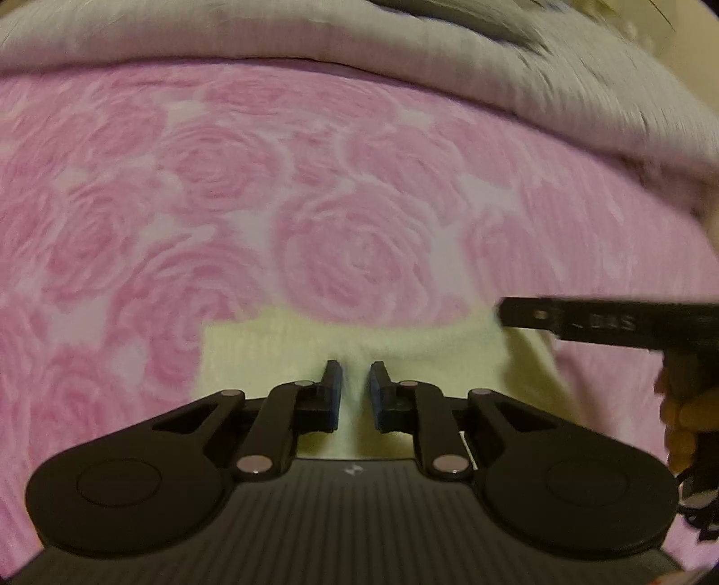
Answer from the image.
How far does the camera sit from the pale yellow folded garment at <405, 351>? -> 20.2cm
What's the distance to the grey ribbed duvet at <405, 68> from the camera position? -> 39.2cm
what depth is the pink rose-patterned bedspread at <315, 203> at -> 26.3cm
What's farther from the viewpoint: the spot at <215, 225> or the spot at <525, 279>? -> the spot at <525, 279>
